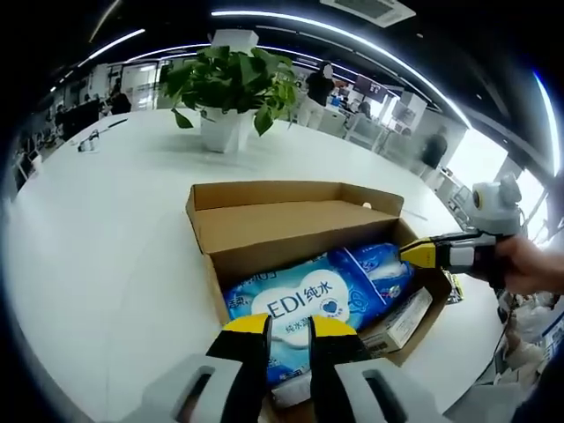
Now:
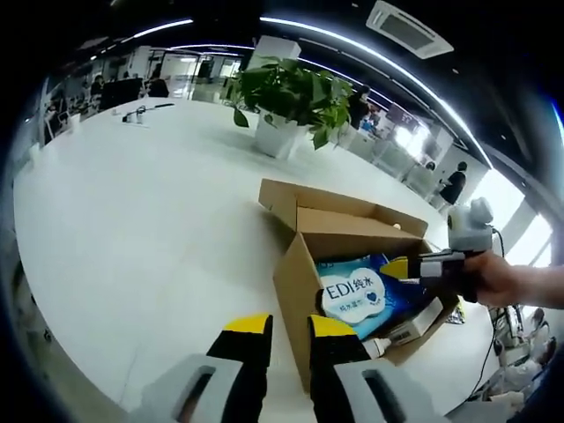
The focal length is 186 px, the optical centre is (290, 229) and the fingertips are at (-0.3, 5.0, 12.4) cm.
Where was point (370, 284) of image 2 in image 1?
[327, 291]
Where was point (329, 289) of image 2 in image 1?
[271, 306]
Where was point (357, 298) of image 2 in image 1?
[309, 312]
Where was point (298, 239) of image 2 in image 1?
[206, 262]
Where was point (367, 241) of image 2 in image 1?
[320, 237]
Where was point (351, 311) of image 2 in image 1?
[300, 331]
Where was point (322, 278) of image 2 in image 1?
[260, 295]
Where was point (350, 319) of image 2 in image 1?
[298, 341]
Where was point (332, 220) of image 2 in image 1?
[274, 218]
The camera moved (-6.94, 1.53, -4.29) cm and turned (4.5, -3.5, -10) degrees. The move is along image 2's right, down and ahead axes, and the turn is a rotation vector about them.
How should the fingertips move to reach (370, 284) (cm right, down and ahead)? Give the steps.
Match in image 1: (327, 291)
Lens distortion: too large to triangulate
Estimated depth ≈ 22.9 cm
Right of the camera ≈ 10.9 cm
Down from the camera ≈ 7.6 cm
Offset = (right, down, depth) - fingertips = (10.9, 7.6, 22.9) - (-0.3, 5.0, 12.4) = (11.2, 2.6, 10.5) cm
Between the fingers? no
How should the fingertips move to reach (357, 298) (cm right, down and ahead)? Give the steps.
Match in image 1: (309, 312)
Lens distortion: too large to triangulate
Estimated depth ≈ 20.8 cm
Right of the camera ≈ 8.3 cm
Down from the camera ≈ 8.5 cm
Offset = (right, down, depth) - fingertips = (8.3, 8.5, 20.8) - (-0.3, 5.0, 12.4) = (8.6, 3.5, 8.4) cm
Between the fingers? no
